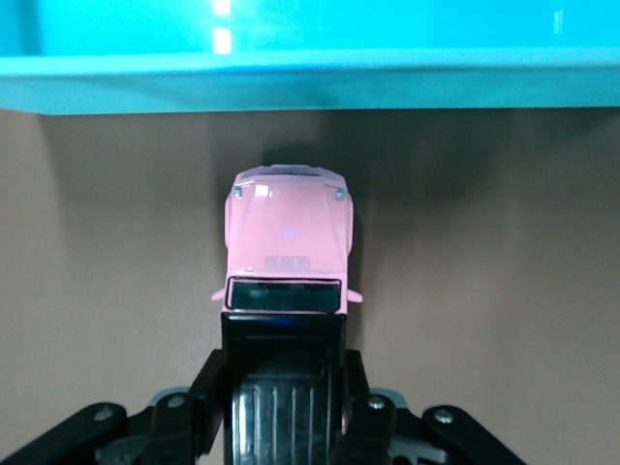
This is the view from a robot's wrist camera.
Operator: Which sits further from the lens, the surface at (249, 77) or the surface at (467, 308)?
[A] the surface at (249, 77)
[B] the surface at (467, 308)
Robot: [B] the surface at (467, 308)
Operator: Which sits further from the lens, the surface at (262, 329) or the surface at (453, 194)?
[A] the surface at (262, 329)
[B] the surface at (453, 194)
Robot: [B] the surface at (453, 194)
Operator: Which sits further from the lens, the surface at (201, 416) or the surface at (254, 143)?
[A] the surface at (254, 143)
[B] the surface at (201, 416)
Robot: [A] the surface at (254, 143)
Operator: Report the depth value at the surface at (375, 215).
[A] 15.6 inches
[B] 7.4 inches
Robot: [B] 7.4 inches
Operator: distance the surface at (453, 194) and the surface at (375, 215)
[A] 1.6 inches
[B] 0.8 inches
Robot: [A] 1.6 inches
